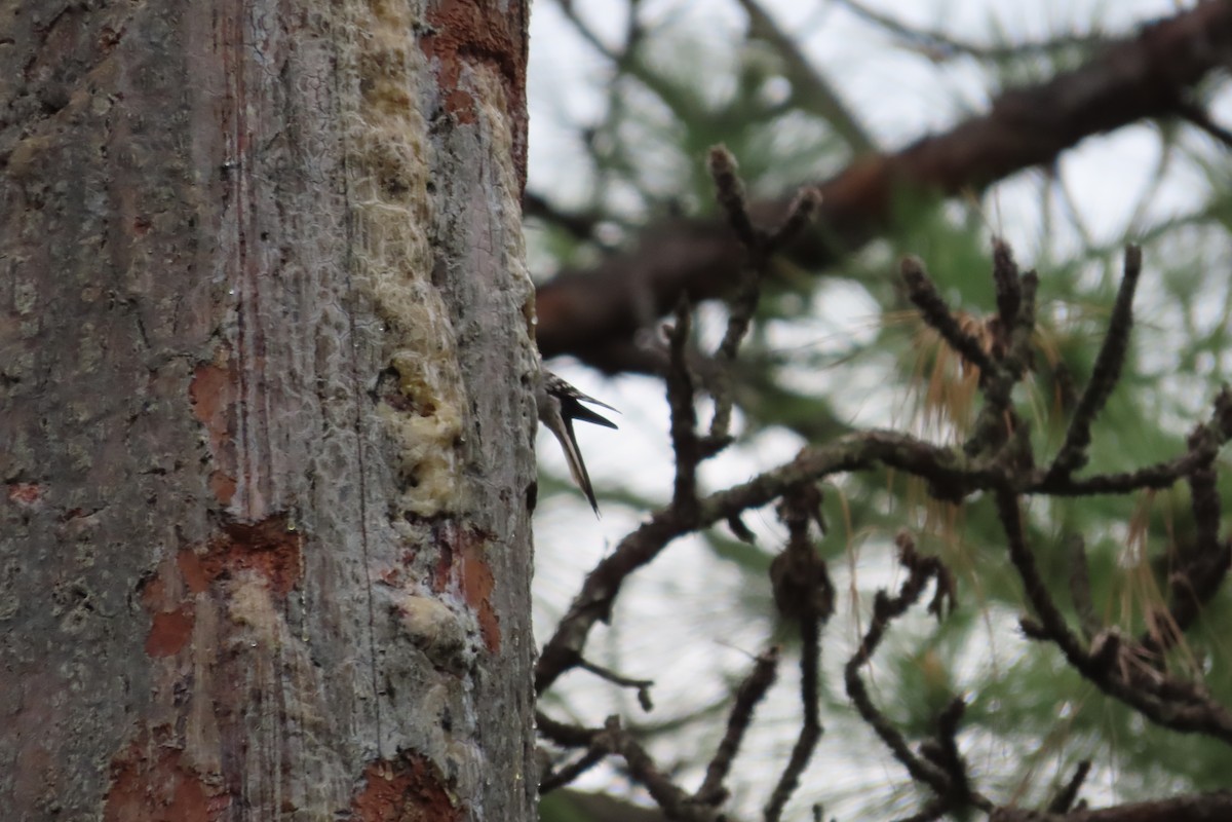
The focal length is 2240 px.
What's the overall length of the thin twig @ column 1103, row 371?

10 centimeters.

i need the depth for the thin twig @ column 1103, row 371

94 centimeters.

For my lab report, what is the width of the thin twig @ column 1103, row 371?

1 centimeter.

